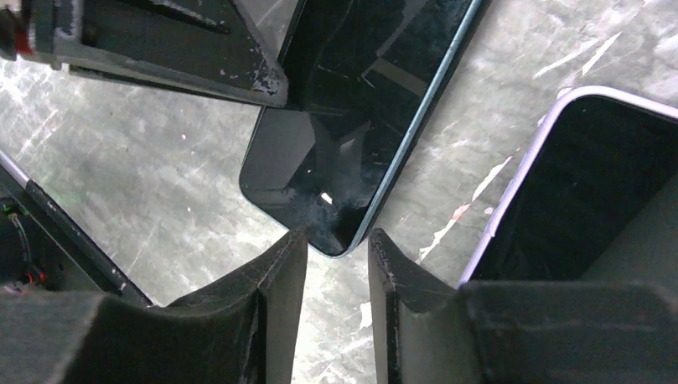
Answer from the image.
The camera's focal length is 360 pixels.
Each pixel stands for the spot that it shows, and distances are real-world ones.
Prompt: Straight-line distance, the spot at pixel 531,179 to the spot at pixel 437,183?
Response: Around 40 mm.

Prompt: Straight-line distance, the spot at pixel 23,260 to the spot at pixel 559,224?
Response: Around 346 mm.

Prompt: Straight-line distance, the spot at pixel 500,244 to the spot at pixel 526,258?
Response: Around 11 mm.

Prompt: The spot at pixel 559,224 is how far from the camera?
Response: 139 mm, roughly.

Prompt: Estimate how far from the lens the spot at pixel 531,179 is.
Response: Maybe 140 mm.

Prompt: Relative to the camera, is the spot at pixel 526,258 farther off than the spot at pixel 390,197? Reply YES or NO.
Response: NO

